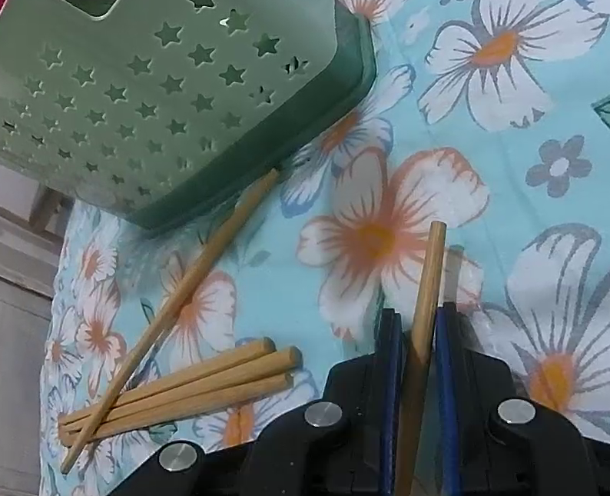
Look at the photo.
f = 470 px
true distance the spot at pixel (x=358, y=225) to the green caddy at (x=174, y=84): 0.092 meters.
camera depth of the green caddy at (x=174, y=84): 0.175 meters.
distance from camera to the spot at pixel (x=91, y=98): 0.174 meters.
